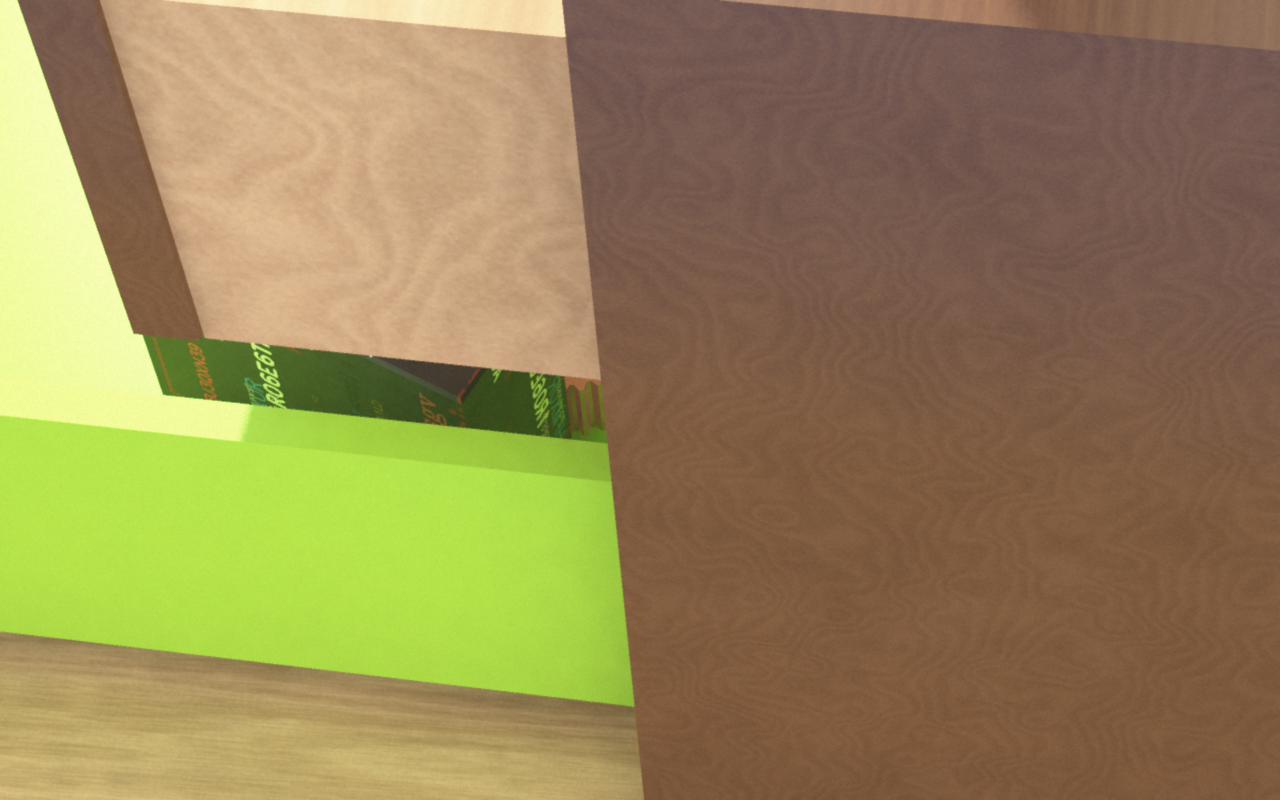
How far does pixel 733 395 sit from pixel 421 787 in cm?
18.4

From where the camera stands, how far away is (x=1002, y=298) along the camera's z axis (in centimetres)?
42.9

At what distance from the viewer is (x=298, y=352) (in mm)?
585

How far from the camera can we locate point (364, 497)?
1.812ft

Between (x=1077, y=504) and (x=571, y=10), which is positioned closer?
(x=571, y=10)

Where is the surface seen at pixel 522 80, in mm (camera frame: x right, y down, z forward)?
(-17, -47, 435)

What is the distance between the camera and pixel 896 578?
507mm

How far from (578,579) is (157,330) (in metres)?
0.104

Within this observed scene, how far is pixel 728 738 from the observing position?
0.572 meters

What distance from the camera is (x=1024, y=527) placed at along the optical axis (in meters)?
0.485

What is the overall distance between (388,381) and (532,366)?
76mm

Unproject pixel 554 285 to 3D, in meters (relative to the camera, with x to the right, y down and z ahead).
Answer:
(-0.014, -0.019, 0.480)

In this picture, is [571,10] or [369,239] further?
[369,239]

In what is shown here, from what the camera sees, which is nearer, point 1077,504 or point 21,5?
point 21,5

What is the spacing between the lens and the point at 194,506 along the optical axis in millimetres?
566

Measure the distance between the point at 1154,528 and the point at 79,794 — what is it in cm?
25.4

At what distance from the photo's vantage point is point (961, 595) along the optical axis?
1.668 feet

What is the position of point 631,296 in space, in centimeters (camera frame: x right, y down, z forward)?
(-0.1, -1.6, 44.4)

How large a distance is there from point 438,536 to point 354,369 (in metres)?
0.040

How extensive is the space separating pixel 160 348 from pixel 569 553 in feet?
0.376

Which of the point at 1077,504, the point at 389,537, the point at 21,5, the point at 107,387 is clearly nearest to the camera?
the point at 21,5

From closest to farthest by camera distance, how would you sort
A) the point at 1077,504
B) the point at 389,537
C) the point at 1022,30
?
the point at 1022,30 → the point at 1077,504 → the point at 389,537

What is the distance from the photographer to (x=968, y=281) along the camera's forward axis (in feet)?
1.401
